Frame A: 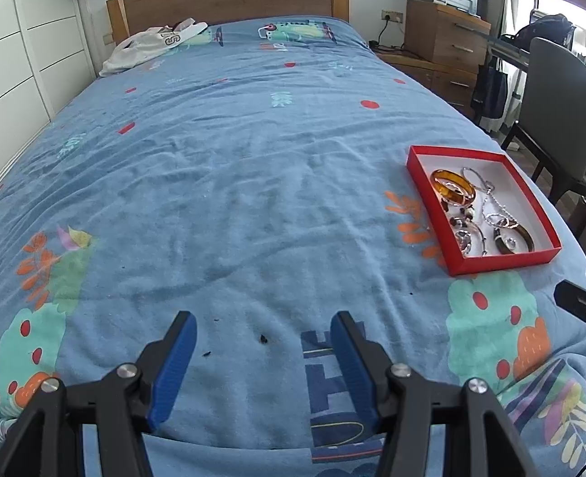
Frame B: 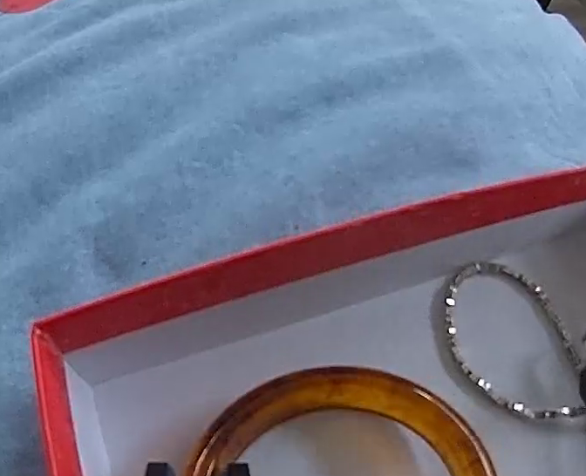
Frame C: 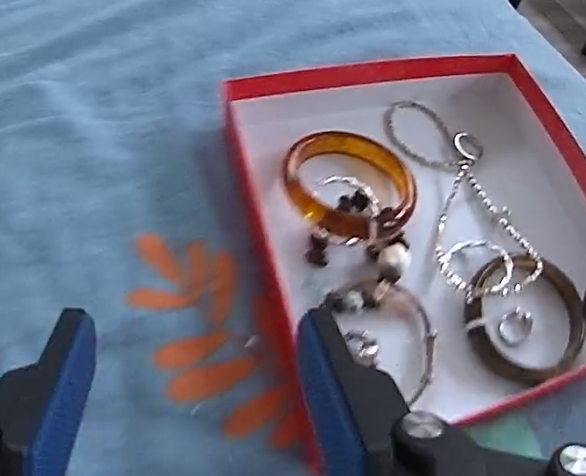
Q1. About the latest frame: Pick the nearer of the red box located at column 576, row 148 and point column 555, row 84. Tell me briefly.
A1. The red box located at column 576, row 148 is in front.

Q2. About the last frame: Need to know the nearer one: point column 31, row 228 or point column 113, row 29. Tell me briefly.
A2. That would be point column 31, row 228.

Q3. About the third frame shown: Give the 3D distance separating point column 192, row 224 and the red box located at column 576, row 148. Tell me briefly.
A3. Looks like 0.233 m.

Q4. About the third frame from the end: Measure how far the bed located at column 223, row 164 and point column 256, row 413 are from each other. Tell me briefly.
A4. That's roughly 0.331 m.

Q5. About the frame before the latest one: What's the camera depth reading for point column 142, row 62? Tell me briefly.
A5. Point column 142, row 62 sits about 0.211 m away.

